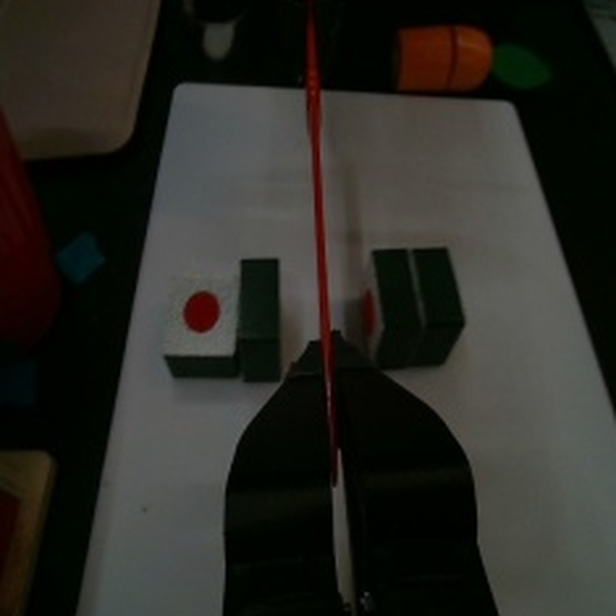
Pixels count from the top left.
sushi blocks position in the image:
(415, 310)
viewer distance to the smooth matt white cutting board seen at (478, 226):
26.9 cm.
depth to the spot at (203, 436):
20.8 cm.
